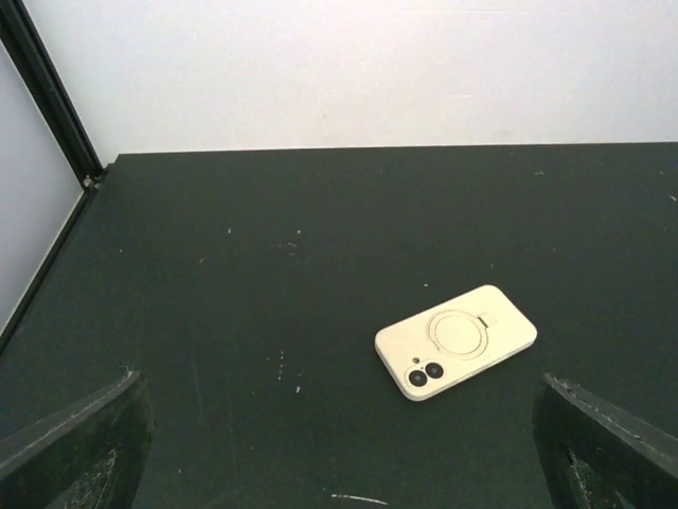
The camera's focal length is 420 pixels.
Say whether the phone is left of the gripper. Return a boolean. false
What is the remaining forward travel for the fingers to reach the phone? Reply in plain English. Measured along the approach axis, the fingertips are short of the phone by 24 centimetres.
